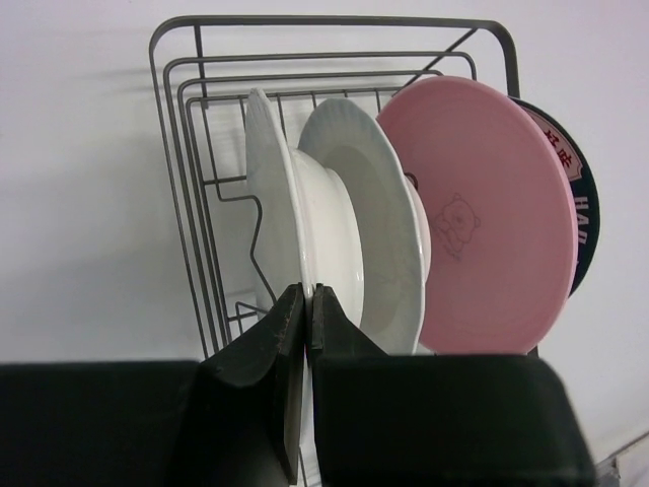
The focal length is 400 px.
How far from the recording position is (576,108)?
1.537 feet

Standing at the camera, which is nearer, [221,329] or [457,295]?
[457,295]

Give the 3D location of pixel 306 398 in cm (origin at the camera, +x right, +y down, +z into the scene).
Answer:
(-0.8, 5.4, 13.8)

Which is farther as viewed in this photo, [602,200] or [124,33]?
[602,200]

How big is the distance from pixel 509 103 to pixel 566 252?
8.5 cm

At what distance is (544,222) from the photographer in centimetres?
21.5

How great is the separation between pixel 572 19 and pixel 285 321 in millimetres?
535

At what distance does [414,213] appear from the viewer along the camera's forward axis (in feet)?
0.592

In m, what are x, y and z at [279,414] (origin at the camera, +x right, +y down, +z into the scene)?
(-0.009, 0.031, 0.071)

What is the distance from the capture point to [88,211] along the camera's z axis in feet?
0.958

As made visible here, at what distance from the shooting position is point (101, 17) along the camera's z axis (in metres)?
0.284

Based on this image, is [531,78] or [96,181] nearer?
[96,181]

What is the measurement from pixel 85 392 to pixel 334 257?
14.0cm

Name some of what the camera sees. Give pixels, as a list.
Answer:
- end whitish plate (266,172)

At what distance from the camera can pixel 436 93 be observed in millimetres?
261

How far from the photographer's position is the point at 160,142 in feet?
1.004

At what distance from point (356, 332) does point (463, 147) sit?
0.664ft

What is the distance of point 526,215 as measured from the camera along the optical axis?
227mm
